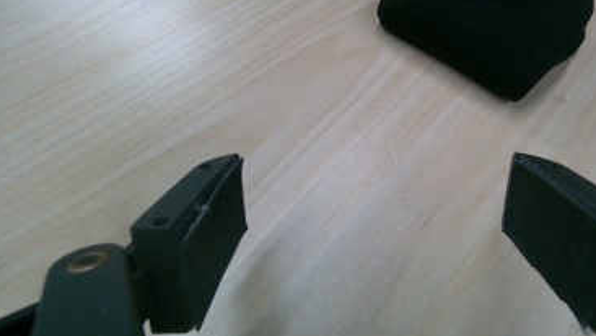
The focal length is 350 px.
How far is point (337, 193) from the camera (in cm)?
14.0
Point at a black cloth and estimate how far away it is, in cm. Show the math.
Pixel: (492, 12)
Edge pixels: (386, 28), (583, 28)
Size in pixels = 583 − 386 = 197 px
Real size ≈ 9.7 cm
Distance from the camera = focal length × real size ÷ size in pixels = 350 × 9.7 ÷ 197 = 17.2 cm
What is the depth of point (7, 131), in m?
0.145
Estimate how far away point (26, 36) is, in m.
0.172
